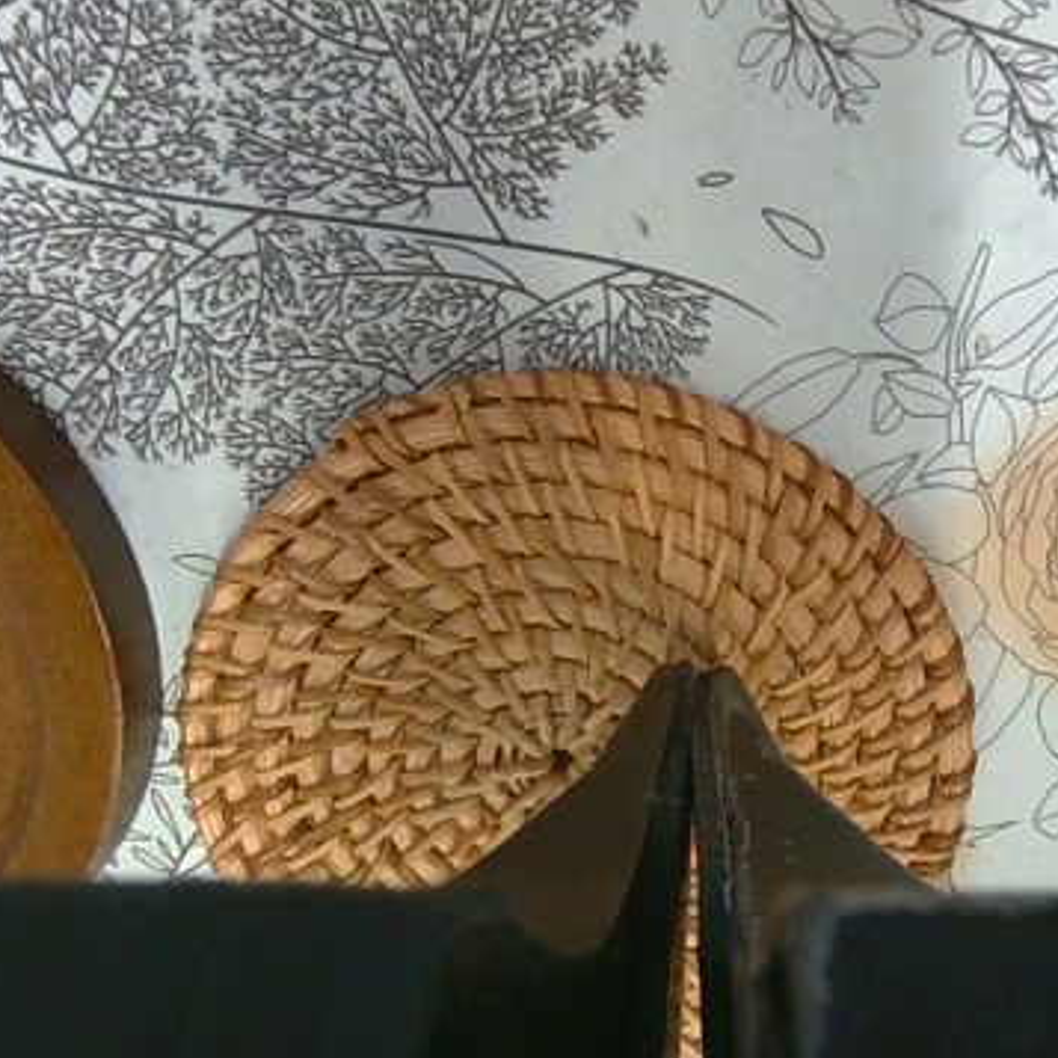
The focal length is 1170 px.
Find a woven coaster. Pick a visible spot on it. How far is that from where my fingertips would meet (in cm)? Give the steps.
Where the fingertips would meet: at (695, 695), depth: about 14.9 cm
Woven coaster: at (431, 632), depth: about 15.1 cm
Ahead = object depth - fingertip depth = 15.1 - 14.9 = 0.2 cm
Right of the fingertips: about -3.4 cm
Down from the fingertips: about -0.8 cm
Distance = sqrt(ahead^2 + right^2 + down^2) = sqrt(0.2^2 + (-3.4)^2 + (-0.8)^2) = 3.5 cm
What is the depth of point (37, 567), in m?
0.141
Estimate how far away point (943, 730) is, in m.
0.156
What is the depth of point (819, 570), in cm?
14.8
